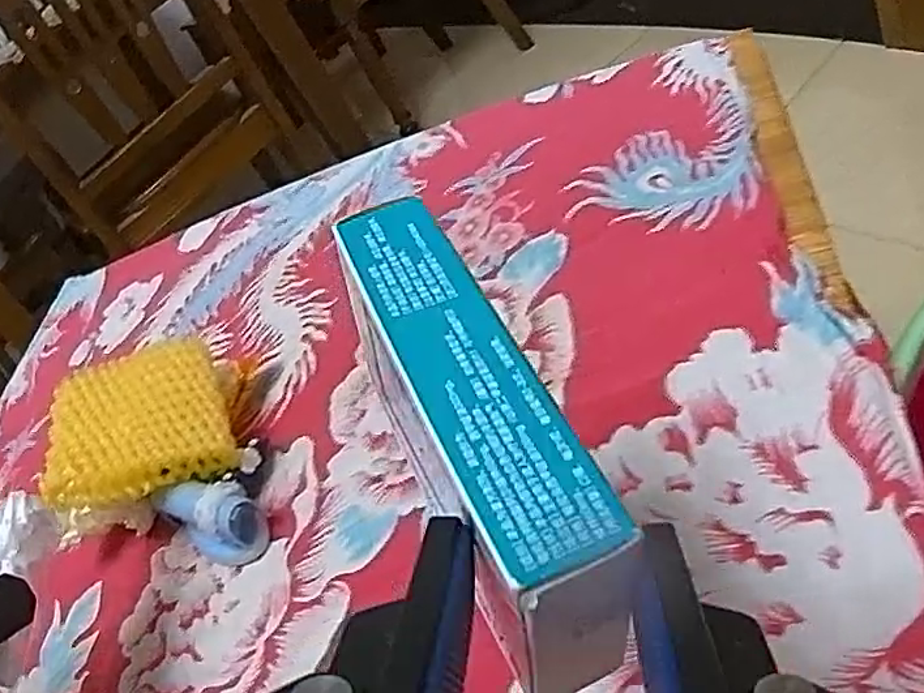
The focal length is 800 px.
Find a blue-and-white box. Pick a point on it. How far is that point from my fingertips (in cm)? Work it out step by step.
Where the fingertips would meet: pixel (559, 560), depth ≈ 12.9 cm
Blue-and-white box: pixel (496, 454), depth ≈ 12.3 cm
Forward = object depth - fingertip depth = 12.3 - 12.9 = -0.6 cm
Right of the fingertips ≈ -1.0 cm
Down from the fingertips ≈ -1.9 cm
Total distance = sqrt(forward^2 + right^2 + down^2) = sqrt((-0.6)^2 + (-1.0)^2 + (-1.9)^2) = 2.2 cm
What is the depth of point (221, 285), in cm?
46.0
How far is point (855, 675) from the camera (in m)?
0.18
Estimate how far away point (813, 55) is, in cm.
139.3
